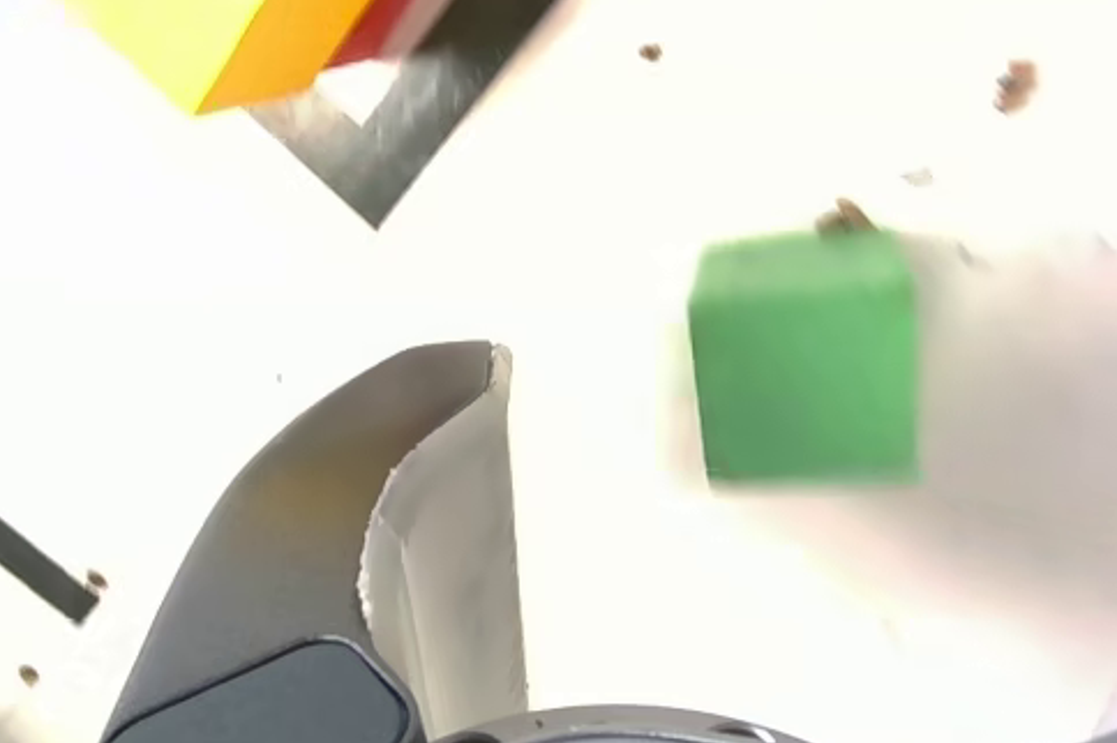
**Question:** Measuring x from the photo's centre, increasing to the left, is the green cube at pixel 801,319's horizontal error negative or positive?
**Answer:** negative

**Question:** Were the green cube at pixel 801,319 exchanged with an item placed at the very middle of the picture, in which direction, left or right, would the green cube at pixel 801,319 be carried?
**Answer:** left

